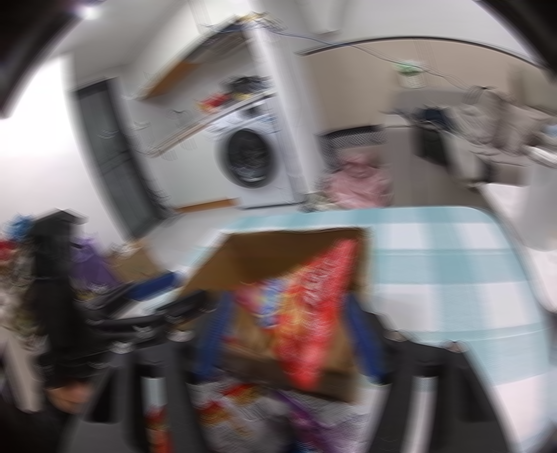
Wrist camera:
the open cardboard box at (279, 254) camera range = 34 cm.
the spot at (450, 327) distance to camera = 22 cm.
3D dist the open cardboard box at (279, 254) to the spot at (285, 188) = 190 cm.
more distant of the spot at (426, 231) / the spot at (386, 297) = The spot at (426, 231).
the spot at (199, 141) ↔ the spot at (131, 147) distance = 128 cm.
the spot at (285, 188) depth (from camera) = 216 cm.
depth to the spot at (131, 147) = 225 cm.
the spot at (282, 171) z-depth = 205 cm.
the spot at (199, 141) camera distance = 209 cm.
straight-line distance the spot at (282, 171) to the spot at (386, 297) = 192 cm.
